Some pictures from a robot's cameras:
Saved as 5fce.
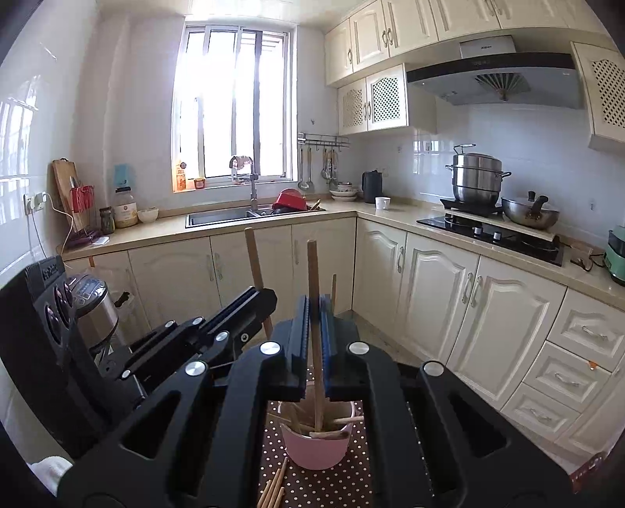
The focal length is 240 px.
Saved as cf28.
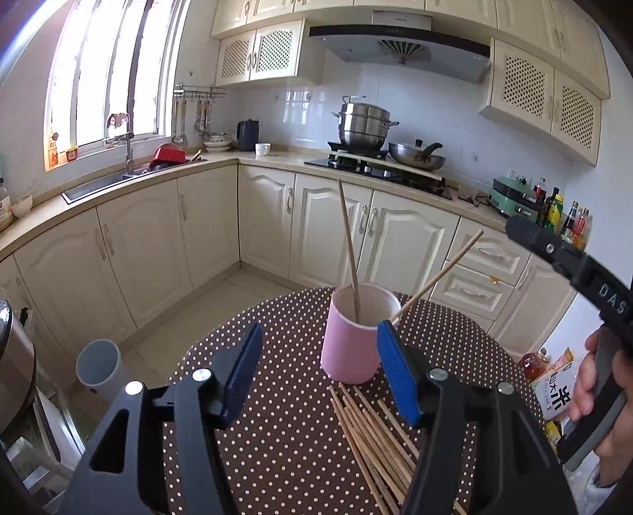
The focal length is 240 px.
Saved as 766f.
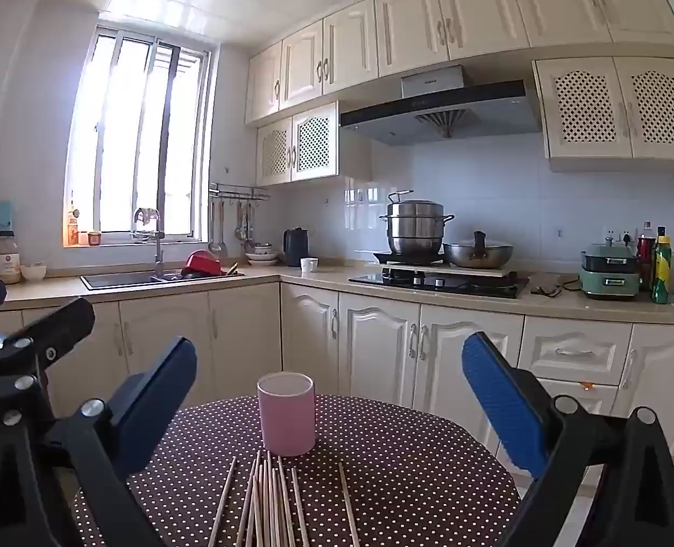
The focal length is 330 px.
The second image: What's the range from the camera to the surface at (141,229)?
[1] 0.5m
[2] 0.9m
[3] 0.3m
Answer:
2
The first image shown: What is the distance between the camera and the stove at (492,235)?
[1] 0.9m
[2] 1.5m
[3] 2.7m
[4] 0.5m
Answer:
1
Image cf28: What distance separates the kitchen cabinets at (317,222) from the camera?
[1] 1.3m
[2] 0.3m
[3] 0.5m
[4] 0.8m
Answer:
1
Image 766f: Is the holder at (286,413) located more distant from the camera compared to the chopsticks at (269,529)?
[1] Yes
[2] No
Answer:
1
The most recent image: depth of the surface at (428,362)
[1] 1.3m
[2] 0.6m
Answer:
1
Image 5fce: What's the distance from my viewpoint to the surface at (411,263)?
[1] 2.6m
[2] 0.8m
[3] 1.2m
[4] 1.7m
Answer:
3
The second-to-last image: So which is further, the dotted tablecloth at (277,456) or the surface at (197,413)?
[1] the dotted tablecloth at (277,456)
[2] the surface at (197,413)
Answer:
1
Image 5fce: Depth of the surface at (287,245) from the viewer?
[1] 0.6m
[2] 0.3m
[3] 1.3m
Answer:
3
